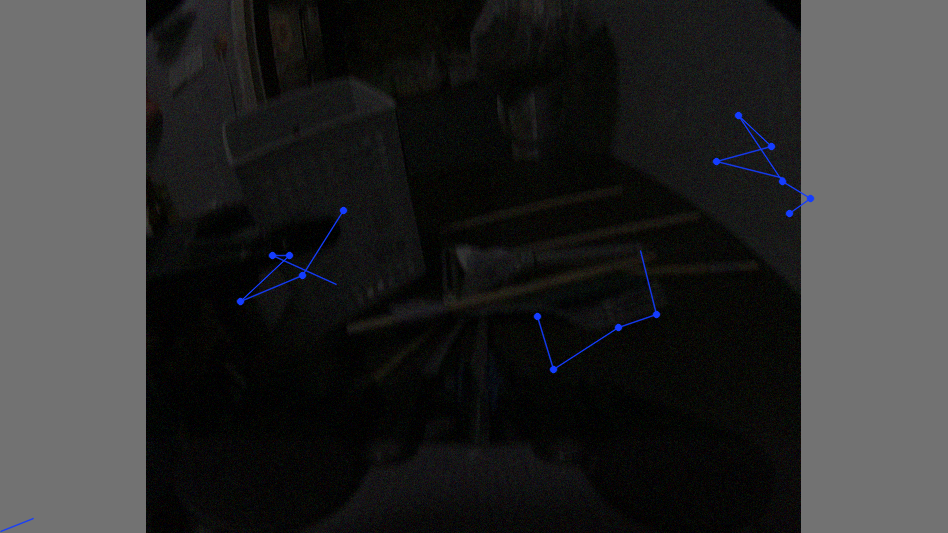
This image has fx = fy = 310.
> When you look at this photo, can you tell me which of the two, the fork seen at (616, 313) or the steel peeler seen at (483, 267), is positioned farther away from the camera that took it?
Between the steel peeler seen at (483, 267) and the fork seen at (616, 313), the one that lies farther from the camera is the steel peeler.
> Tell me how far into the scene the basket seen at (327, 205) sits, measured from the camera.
The z-distance from the camera to the basket seen at (327, 205) is 17.8 centimetres.
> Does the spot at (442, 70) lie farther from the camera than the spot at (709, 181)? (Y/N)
Y
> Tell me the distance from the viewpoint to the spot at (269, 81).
From the viewpoint of this photo, the spot at (269, 81) is 65.1 centimetres away.
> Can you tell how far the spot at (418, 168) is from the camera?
The spot at (418, 168) lies at roughly 116.0 centimetres from the camera.
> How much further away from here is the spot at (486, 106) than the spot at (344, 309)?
Behind the spot at (344, 309), at a greater camera distance, sits the spot at (486, 106), by 83.7 centimetres.
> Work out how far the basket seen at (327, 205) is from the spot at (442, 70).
The actual distance between the basket seen at (327, 205) and the spot at (442, 70) is close to 190.3 centimetres.
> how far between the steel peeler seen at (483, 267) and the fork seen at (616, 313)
In the real scene, the steel peeler seen at (483, 267) and the fork seen at (616, 313) are separated by 9.8 centimetres, point to point.
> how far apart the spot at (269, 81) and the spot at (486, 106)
From the spot at (269, 81) to the spot at (486, 106) it is 76.9 centimetres.
